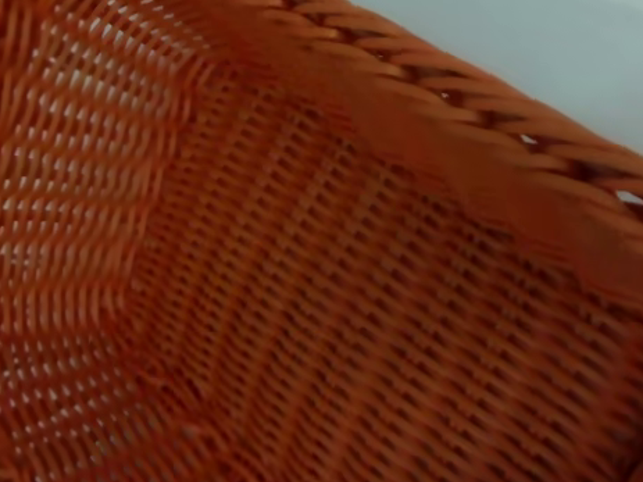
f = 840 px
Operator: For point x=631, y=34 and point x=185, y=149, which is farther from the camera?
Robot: point x=185, y=149
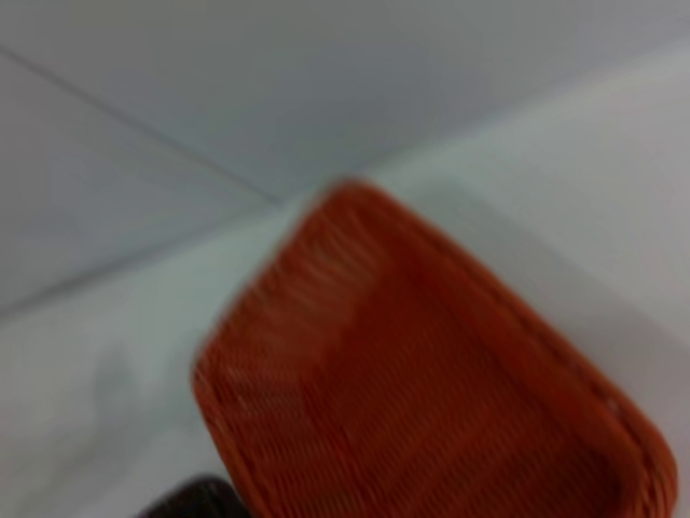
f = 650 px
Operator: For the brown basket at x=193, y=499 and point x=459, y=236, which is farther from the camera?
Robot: point x=459, y=236
